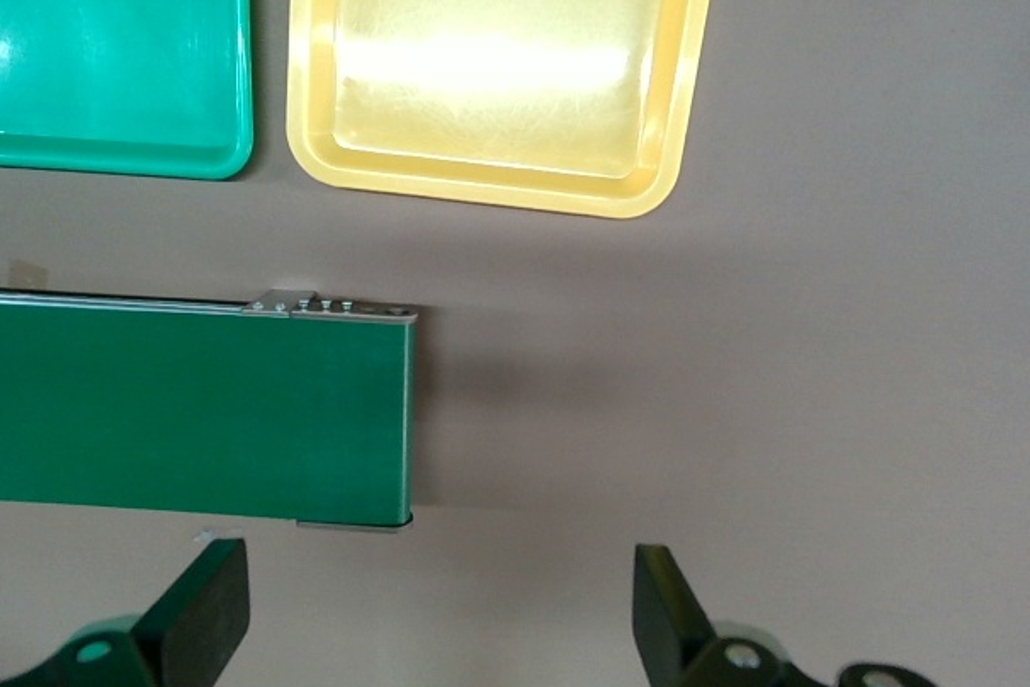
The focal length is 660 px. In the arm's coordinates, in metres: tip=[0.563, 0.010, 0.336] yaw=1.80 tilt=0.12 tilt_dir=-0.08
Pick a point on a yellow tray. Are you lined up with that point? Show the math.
Yellow tray: at (488, 55)
Where the gripper would land: (488, 296)
Gap right in the picture ≈ 0.004 m
Gap up in the picture ≈ 0.170 m
Picture right, in the arm's axes = (cos(yaw), sin(yaw)) = (cos(1.80), sin(1.80)) = (-0.227, 0.974)
Picture up, in the arm's axes = (-sin(yaw), cos(yaw)) = (-0.974, -0.227)
Move = gap right × picture right + gap up × picture up = 0.004 × (-0.227, 0.974) + 0.170 × (-0.974, -0.227) = (-0.166, -0.035) m
Goal = tip + move = (0.563, 0.010) + (-0.166, -0.035) = (0.397, -0.025) m
Length of the move = √((-0.166)² + (-0.035)²) = 0.170 m
Lined up (within 0.02 m)? 0.170 ≥ 0.02, so no
